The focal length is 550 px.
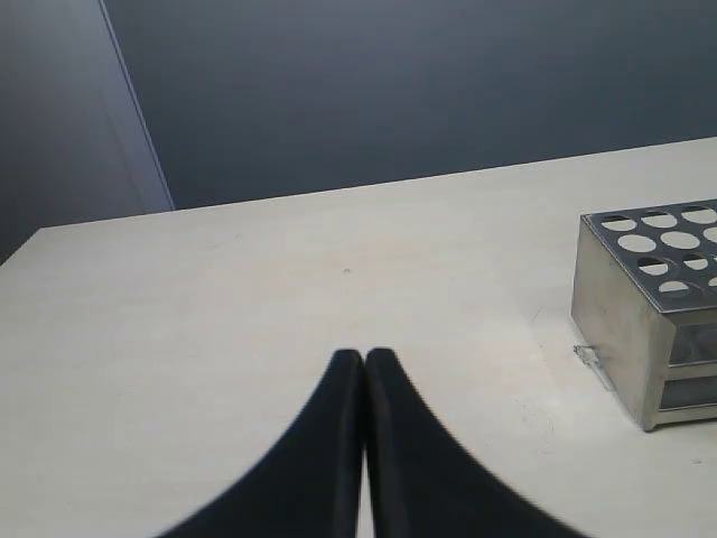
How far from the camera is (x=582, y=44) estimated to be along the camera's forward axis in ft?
3.12

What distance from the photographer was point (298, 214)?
0.67m

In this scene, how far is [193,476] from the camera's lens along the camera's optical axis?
1.142 ft

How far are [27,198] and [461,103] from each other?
0.81 m

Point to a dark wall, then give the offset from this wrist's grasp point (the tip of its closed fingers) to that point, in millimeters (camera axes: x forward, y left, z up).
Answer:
(448, 91), offset (865, -163, 304)

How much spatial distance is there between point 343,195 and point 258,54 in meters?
0.39

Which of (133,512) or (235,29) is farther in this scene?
(235,29)

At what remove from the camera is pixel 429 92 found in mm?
985

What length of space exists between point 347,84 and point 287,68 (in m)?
0.11

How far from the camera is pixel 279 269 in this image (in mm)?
558

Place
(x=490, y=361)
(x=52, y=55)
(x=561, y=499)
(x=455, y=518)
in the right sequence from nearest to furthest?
(x=455, y=518) → (x=561, y=499) → (x=490, y=361) → (x=52, y=55)

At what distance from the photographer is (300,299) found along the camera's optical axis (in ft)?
1.67

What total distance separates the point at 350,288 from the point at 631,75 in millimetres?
752

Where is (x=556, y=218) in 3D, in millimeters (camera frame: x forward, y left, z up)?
(584, -211, 28)

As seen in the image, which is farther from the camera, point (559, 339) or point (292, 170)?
point (292, 170)

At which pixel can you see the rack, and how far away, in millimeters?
(627,325), 338 millimeters

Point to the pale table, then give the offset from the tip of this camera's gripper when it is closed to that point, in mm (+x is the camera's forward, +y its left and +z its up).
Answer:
[203,325], offset (371, 138, -40)

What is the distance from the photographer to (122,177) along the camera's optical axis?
3.313 feet

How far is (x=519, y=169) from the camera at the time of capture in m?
0.70

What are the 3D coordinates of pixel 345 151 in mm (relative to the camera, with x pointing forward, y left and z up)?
(1040, 20, 174)
